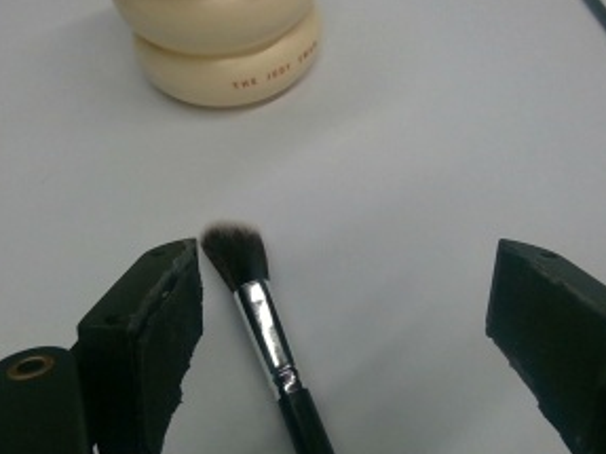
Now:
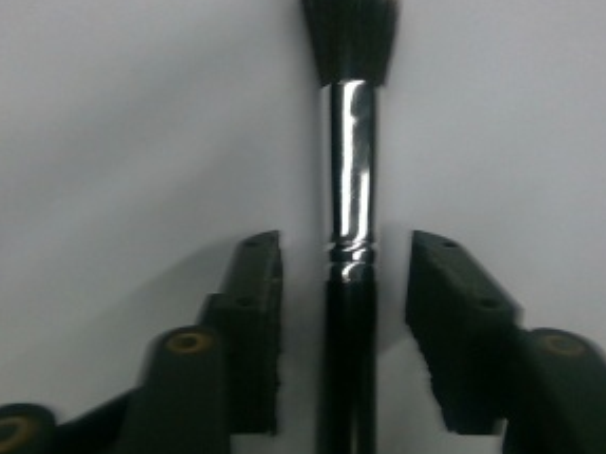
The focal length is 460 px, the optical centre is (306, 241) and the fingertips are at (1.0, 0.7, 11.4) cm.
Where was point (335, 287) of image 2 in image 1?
[284, 401]
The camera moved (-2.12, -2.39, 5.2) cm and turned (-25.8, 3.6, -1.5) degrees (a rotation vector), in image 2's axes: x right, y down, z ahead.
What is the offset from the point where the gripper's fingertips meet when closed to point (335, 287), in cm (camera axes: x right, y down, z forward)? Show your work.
In image 1: (284, 401)
Lens distortion: small
With the camera's turn undone = (284, 401) rotated by (25.8, -3.6, 1.5) degrees = (255, 187)
Parallax in y = 187 − 287 = -100 px
Pixels from centre = 187 − 241 = -54 px
Depth = (focal length × move down − pixels from centre × move ahead) / parallax = (460 × (-2.39) − (-54) × 5.2) / (-100) = (-1099.4 − (-280.8)) / (-100) = -818.6 / (-100) = 8.2 cm
Right of the camera = (x − centre x) × depth / focal length = (335 − 306) × 8.2 / 460 = 0.5 cm
Down from the camera = (y − centre y) × depth / focal length = (287 − 241) × 8.2 / 460 = 0.8 cm
From the fingertips = (right, down, depth) − fingertips = (0.5, 0.8, 8.2) − (1.0, 0.7, 11.4) = (-0.5, 0.1, -3.2) cm
If I closed now, would that point be between the fingertips? maybe
